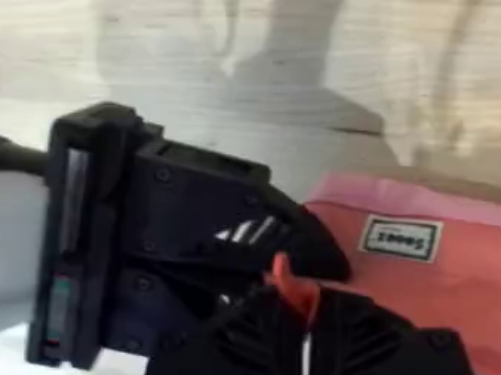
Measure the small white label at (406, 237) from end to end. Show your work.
Actual span ≈ 3.4 cm
Edges: (365, 232), (438, 242)
Span in the image = √((438 - 365)² + (242 - 232)²) = 74 px
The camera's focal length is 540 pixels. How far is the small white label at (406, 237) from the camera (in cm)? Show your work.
Distance from the camera = focal length × actual span / span in the image = 540 × 3.4 / 74 = 24.8 cm
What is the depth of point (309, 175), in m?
0.320
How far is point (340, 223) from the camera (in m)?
0.265
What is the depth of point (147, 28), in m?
0.332
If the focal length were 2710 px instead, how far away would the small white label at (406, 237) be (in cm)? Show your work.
Distance from the camera = focal length × actual span / span in the image = 2710 × 3.4 / 74 = 124.5 cm
